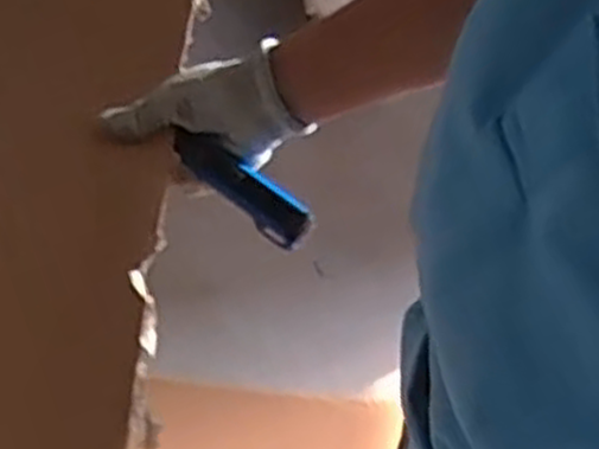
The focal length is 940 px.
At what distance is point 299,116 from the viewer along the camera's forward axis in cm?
60.0

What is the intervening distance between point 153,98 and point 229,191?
0.080m

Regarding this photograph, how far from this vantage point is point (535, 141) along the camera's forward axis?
301mm

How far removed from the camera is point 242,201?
2.055 ft

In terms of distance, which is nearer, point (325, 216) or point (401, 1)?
point (401, 1)

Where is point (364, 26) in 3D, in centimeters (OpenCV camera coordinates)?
(3.7, -11.4, 55.6)

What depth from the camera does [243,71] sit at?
60.0cm

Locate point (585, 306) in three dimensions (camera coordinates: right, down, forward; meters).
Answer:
(0.080, 0.023, 0.271)

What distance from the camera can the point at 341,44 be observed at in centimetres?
56.5

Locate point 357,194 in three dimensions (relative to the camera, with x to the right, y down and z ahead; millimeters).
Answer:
(94, -48, 1551)

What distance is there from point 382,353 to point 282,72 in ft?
2.969

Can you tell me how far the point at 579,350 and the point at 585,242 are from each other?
0.102 feet

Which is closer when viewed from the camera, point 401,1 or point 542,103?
point 542,103

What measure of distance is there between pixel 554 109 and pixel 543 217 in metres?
0.033

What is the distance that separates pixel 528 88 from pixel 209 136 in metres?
0.352

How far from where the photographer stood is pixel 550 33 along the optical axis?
0.304m

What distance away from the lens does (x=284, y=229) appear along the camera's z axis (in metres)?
0.617

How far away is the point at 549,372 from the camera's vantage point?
27.4 centimetres

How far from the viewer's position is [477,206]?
1.078 feet

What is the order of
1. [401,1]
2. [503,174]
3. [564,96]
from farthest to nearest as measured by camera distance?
[401,1] > [503,174] > [564,96]

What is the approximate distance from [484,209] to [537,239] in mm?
31

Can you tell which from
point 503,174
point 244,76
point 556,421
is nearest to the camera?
point 556,421

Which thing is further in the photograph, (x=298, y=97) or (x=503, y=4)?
(x=298, y=97)
